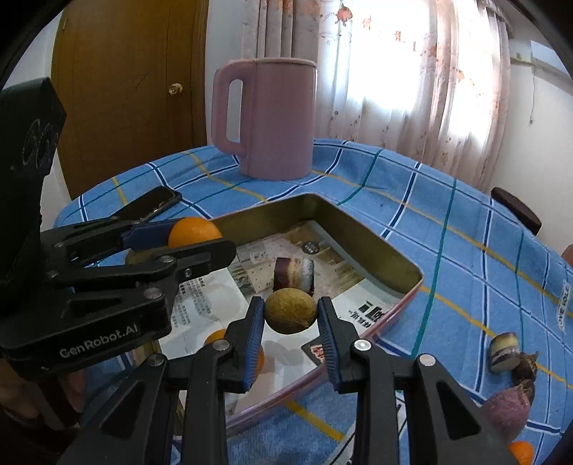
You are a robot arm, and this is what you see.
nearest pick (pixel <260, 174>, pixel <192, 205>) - pixel <192, 205>
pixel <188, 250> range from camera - 11 centimetres
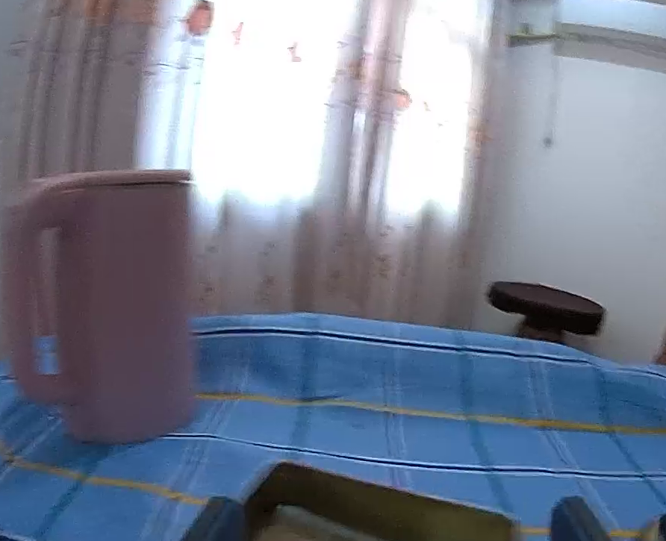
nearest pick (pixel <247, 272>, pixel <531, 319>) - pixel <247, 272>
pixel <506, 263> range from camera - 257 centimetres
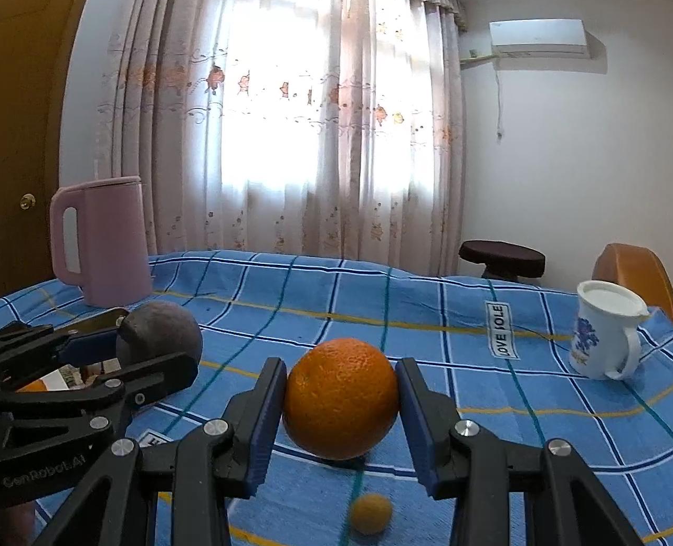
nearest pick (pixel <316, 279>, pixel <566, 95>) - pixel <316, 279>
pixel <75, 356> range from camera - 13 centimetres
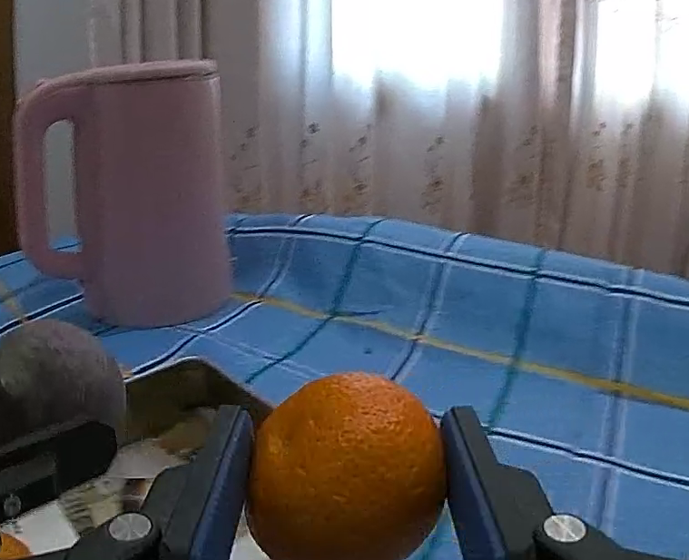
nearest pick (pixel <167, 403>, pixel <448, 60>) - pixel <167, 403>
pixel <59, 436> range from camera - 13 centimetres
